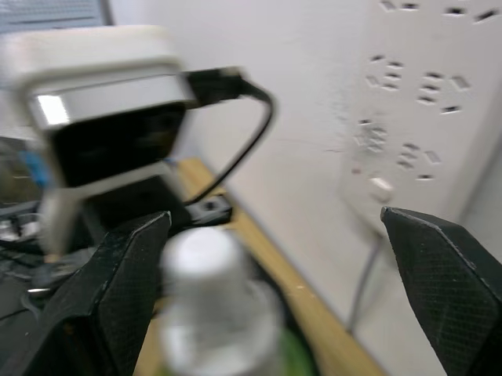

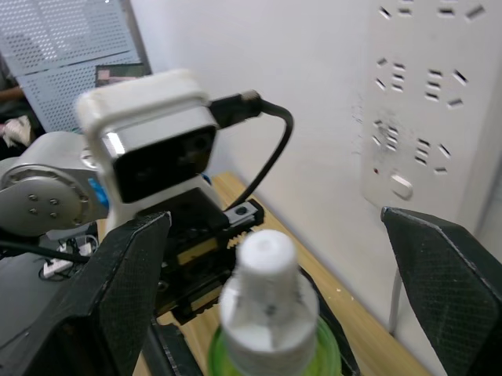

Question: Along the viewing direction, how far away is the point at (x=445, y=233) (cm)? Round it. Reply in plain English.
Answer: Somewhere near 7 centimeters.

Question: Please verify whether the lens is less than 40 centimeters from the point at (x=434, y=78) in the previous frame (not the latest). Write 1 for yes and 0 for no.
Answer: 1

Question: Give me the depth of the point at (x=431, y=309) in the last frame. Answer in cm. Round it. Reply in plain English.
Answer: Roughly 8 centimeters from the viewpoint.

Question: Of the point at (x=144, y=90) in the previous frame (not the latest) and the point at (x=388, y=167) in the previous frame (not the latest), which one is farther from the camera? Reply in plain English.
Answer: the point at (x=388, y=167) in the previous frame (not the latest)

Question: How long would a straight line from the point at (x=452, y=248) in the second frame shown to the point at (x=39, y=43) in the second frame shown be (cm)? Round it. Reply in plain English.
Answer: The distance is about 129 centimeters.

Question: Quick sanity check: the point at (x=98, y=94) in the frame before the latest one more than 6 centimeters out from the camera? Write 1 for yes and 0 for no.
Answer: 1

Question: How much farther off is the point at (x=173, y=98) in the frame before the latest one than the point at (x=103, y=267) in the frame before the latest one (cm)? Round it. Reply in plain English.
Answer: About 4 centimeters.

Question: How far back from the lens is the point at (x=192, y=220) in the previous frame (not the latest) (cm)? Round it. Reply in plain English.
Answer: About 14 centimeters.

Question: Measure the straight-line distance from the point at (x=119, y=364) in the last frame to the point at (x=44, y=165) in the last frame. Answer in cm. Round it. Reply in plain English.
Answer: Somewhere around 19 centimeters.

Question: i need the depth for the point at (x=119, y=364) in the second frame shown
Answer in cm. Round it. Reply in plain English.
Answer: About 6 centimeters from the camera.

